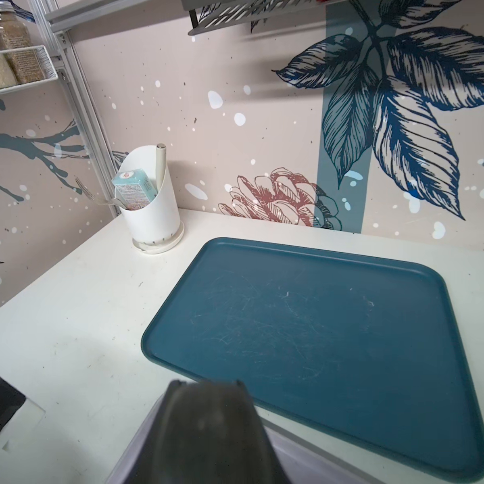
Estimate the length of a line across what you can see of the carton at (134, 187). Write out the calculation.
True size ≈ 7.5 cm
Edges: (124, 171), (146, 205)
Size in the image = √((146 - 124)² + (205 - 171)²) = 40 px
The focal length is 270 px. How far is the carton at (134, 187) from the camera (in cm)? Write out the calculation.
Depth = focal length × true size / size in the image = 270 × 7.5 / 40 = 50.6 cm
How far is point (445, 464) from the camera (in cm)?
24.1
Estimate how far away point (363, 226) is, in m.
0.512
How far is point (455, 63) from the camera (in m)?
0.359
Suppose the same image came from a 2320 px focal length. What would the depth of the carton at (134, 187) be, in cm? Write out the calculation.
Depth = focal length × true size / size in the image = 2320 × 7.5 / 40 = 435.0 cm
